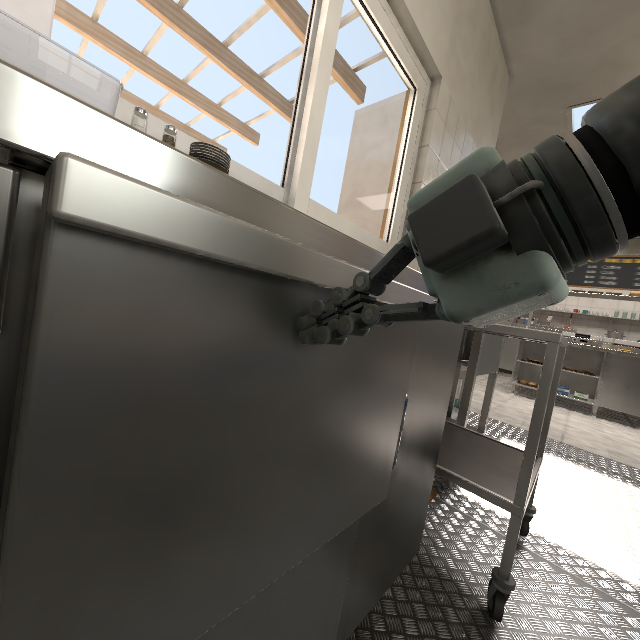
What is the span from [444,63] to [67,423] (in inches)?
105.90

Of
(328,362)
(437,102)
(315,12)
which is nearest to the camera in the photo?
(328,362)

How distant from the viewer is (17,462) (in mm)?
141

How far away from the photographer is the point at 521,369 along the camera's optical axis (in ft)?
15.323

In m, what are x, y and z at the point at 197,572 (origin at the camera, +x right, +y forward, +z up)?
(-0.094, 0.225, -0.194)

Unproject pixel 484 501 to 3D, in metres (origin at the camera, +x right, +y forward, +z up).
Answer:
(0.770, 1.370, -0.849)

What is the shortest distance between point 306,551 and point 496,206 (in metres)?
0.379

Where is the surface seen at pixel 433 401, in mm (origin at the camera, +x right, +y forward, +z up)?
(278, 717, -200)

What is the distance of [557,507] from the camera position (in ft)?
4.694

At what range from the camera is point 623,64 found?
2.619 metres

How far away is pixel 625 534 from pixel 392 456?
1.687 metres

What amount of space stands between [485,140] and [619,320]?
546.9 cm

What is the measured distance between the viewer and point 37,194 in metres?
0.183

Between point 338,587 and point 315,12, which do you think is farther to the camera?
point 315,12

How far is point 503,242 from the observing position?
0.135m

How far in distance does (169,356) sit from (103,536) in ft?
0.363

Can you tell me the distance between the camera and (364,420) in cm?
37.5

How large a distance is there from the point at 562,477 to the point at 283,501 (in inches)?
89.05

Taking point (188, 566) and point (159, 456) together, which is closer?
point (159, 456)

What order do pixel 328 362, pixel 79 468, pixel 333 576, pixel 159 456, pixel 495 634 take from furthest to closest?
1. pixel 495 634
2. pixel 333 576
3. pixel 328 362
4. pixel 159 456
5. pixel 79 468

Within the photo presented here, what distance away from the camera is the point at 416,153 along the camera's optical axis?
2.014 metres

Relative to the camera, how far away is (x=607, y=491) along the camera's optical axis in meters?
1.699

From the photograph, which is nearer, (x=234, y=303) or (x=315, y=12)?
(x=234, y=303)
